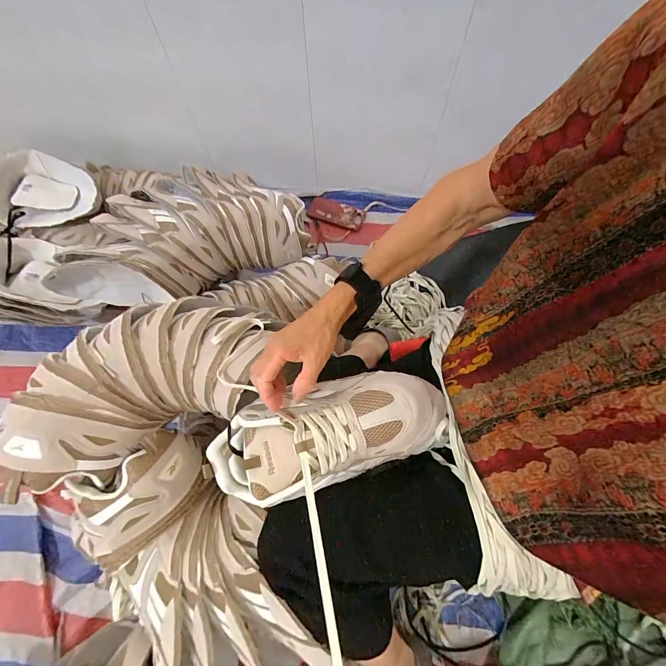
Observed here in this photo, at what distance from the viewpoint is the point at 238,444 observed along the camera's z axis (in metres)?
0.39

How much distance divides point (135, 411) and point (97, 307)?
0.43m

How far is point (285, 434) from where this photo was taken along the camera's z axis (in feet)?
1.15

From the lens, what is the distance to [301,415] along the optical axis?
0.36 metres

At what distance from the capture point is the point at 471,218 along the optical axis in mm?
349

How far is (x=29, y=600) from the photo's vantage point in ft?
1.87

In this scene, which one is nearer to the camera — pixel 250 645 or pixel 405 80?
pixel 250 645

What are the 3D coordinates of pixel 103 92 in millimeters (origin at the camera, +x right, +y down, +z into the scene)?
(-474, -496, 654)

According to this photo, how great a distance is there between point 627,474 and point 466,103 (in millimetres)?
774

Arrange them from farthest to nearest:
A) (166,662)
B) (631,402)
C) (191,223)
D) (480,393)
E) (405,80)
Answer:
1. (405,80)
2. (191,223)
3. (166,662)
4. (480,393)
5. (631,402)

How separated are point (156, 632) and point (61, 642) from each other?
0.38 metres

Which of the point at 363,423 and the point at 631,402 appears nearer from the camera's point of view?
the point at 631,402

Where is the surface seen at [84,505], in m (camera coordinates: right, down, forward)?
(-0.284, 0.197, 0.362)

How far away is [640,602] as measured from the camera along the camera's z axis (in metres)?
0.21

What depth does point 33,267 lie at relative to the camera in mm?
685

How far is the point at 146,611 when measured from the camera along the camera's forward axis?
1.278 ft

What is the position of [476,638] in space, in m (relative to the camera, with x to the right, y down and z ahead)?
(0.245, 0.520, 0.540)

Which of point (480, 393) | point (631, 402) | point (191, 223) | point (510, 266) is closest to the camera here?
point (631, 402)

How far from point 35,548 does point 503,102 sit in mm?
1332

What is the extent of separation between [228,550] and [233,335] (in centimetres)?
26.8

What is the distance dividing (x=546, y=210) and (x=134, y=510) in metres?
0.50

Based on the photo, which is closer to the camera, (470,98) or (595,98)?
(595,98)

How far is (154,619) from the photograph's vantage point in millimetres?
382
